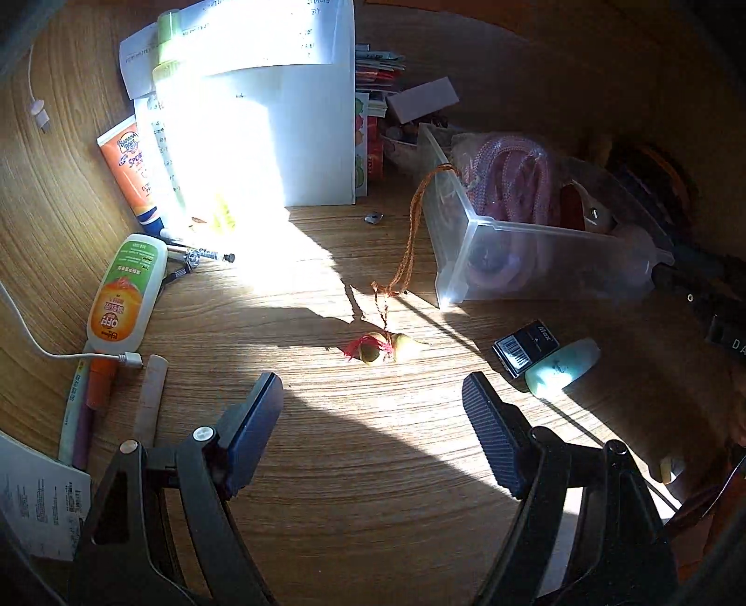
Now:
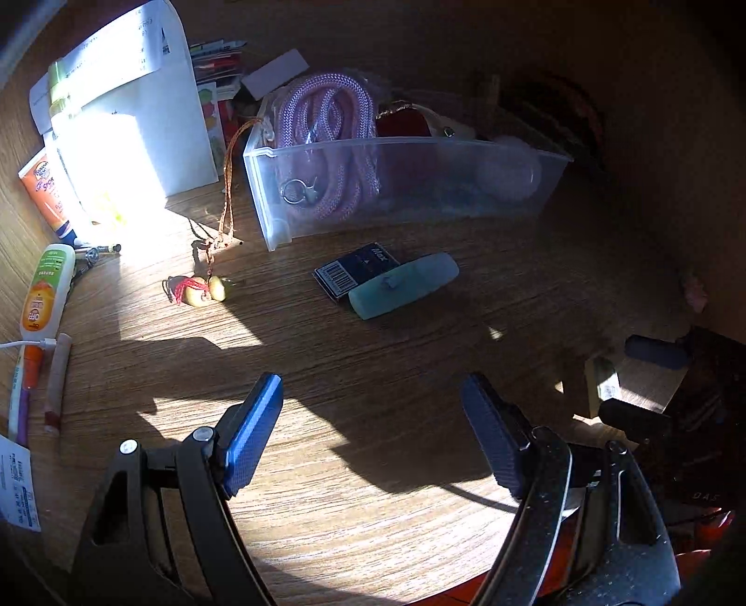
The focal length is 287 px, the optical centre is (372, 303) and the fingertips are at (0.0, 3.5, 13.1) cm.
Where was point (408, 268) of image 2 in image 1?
[570, 352]
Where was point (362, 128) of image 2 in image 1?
[544, 203]
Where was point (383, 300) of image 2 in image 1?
[552, 382]
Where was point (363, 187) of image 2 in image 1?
[543, 269]
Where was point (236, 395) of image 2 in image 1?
[426, 466]
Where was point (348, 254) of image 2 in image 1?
[520, 330]
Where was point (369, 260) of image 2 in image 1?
[538, 339]
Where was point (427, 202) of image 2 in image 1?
[573, 283]
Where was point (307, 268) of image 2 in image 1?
[480, 337]
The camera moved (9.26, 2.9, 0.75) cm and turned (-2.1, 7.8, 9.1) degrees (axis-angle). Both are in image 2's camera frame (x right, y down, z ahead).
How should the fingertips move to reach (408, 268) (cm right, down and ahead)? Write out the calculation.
In image 1: (570, 352)
Lens distortion: too large to triangulate
Estimated depth ≈ 17.0 cm
Right of the camera = (x - centre x) · depth / focal length = (408 - 372) · 17.0 / 287 = 2.1 cm
Down from the camera = (y - centre y) · depth / focal length = (268 - 303) · 17.0 / 287 = -2.1 cm
From the fingertips = (right, down, depth) - fingertips = (2.1, -2.1, 17.0) - (0.0, 3.5, 13.1) = (2.1, -5.6, 3.9) cm
Between the fingers? no
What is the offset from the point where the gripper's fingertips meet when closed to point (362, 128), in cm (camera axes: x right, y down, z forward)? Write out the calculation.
In image 1: (544, 203)
Lens distortion: too large to triangulate
Estimated depth ≈ 17.6 cm
Right of the camera ≈ -0.8 cm
Down from the camera ≈ -12.4 cm
From the fingertips = (right, down, depth) - fingertips = (-0.8, -12.4, 17.6) - (0.0, 3.5, 13.1) = (-0.8, -15.9, 4.5) cm
Between the fingers? no
